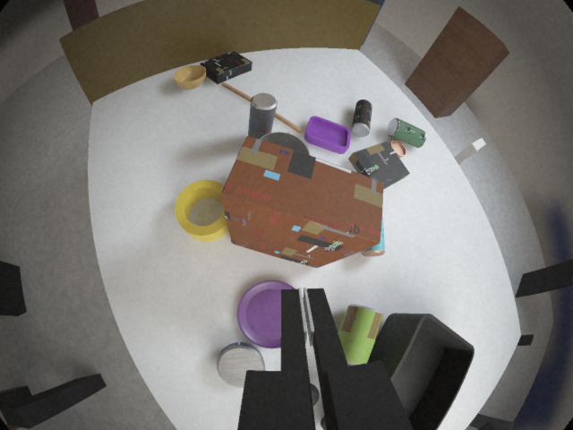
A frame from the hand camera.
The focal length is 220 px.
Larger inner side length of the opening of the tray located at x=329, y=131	10.2 cm
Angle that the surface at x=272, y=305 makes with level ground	0 deg
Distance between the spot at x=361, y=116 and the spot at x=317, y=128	13.7 cm
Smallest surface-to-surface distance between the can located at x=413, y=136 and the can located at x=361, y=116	7.0 cm
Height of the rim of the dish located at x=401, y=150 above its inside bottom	1.3 cm
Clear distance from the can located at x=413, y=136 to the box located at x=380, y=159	5.0 cm
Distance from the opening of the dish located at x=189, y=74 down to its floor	3.8 cm
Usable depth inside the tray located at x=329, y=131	1.4 cm
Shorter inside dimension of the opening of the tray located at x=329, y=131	7.0 cm
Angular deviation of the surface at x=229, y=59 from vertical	90 deg
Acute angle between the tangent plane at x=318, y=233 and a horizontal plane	90 deg
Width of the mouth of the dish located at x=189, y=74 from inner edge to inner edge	9.6 cm
